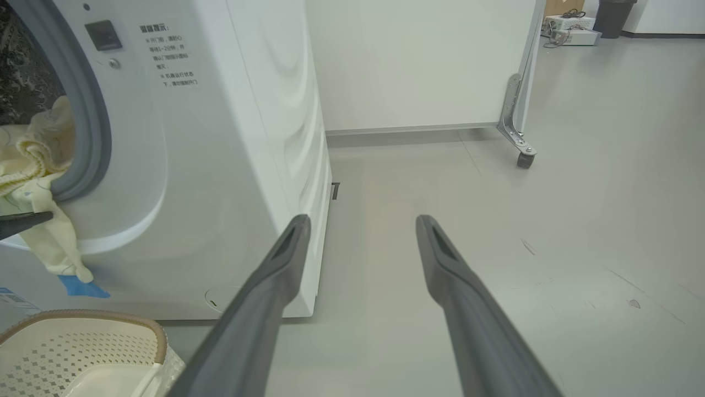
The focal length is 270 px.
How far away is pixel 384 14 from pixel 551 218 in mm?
567

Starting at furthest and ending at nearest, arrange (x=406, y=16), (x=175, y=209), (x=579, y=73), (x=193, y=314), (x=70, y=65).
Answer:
(x=579, y=73)
(x=406, y=16)
(x=193, y=314)
(x=175, y=209)
(x=70, y=65)

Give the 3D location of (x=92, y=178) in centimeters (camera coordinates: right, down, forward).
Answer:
(-24.6, -4.0, 25.3)

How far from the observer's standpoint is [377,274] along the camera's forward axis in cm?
47.9

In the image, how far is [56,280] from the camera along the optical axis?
0.346 meters

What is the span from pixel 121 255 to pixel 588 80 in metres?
1.757

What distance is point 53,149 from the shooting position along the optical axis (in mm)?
296

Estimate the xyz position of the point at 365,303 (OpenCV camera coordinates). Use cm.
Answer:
(2.2, 13.3, 43.6)

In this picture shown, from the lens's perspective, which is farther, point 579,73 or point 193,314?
point 579,73

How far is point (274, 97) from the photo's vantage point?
290 millimetres

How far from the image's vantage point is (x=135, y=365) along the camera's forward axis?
0.367m

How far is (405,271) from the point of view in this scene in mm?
477

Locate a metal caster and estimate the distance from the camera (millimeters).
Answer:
(525,161), 684 millimeters

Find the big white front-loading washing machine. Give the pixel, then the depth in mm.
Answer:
[220,166], 228 mm

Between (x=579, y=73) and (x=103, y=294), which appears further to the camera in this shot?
(x=579, y=73)

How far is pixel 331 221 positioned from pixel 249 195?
13.96 inches

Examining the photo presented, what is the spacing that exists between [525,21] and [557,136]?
1.200 ft

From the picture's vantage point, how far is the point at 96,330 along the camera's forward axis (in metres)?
0.335

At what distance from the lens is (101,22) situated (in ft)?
0.560
